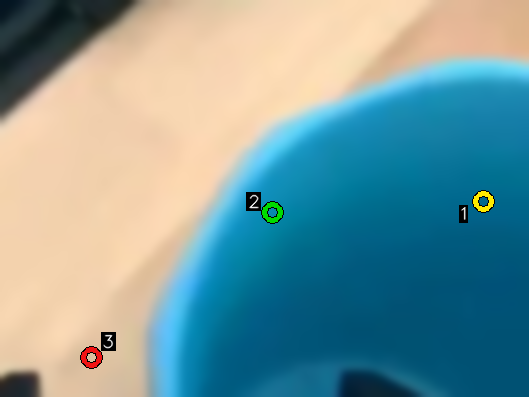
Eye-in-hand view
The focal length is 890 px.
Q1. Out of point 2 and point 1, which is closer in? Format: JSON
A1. {"result": "point 2"}

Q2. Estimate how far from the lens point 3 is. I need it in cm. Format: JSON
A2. {"result_cm": 18.1}

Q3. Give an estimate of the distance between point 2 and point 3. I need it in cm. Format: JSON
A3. {"result_cm": 8.7}

